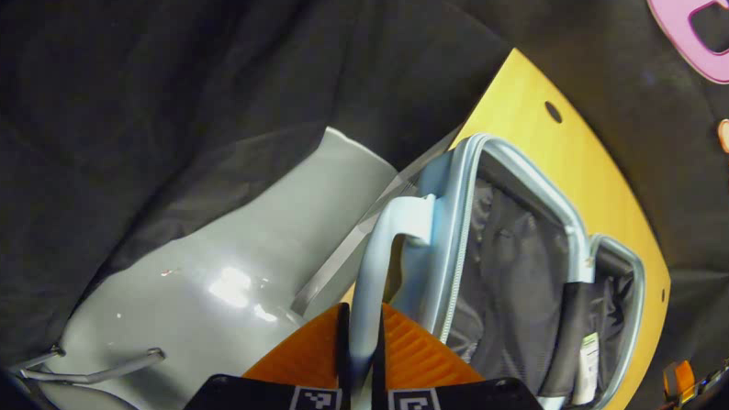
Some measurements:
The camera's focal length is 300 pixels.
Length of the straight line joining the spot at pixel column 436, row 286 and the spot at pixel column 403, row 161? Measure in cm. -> ~101.5 cm
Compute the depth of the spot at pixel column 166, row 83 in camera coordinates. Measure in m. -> 0.367 m from the camera.
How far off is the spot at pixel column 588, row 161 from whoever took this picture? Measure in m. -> 0.486 m, roughly.
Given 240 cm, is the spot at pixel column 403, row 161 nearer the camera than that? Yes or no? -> Yes.
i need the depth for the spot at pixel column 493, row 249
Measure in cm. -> That's 24.8 cm.
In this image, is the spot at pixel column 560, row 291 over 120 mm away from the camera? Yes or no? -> Yes.
